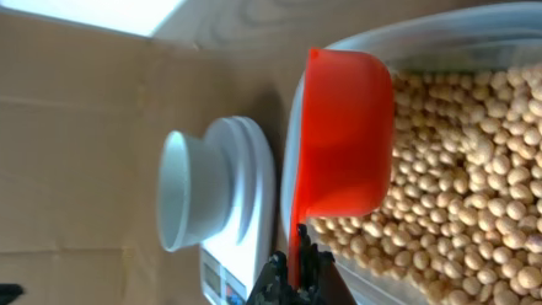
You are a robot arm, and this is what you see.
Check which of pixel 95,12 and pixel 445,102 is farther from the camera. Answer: pixel 95,12
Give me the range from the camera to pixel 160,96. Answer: 90.1 centimeters
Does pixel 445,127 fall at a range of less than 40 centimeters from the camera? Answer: yes
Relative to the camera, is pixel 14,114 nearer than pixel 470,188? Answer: no
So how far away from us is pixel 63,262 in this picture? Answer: 109.7 centimeters
